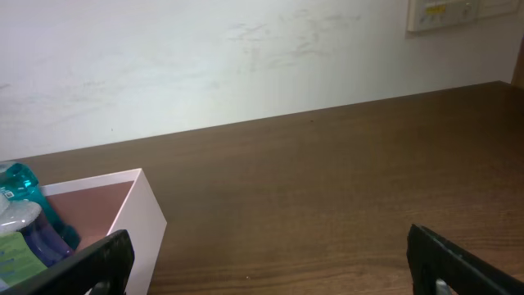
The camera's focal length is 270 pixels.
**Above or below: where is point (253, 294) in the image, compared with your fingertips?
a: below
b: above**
a

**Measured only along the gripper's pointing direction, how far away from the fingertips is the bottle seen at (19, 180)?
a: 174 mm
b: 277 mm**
a

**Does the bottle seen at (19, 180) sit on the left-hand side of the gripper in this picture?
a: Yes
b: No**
a

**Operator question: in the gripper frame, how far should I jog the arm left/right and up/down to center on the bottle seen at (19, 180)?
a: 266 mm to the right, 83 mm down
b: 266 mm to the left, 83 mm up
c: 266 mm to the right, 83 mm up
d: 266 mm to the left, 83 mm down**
d

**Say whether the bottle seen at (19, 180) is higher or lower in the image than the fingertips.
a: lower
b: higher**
b

